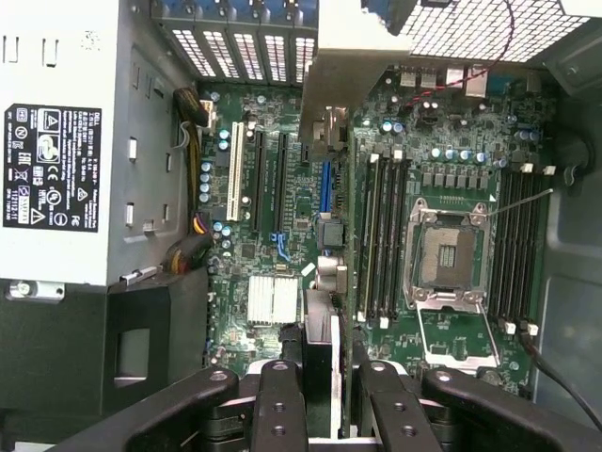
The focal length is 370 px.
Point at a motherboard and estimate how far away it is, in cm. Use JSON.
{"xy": [431, 212], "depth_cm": 33.8}
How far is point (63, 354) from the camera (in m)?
0.196
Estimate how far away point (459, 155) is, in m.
0.333
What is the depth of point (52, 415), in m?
0.200
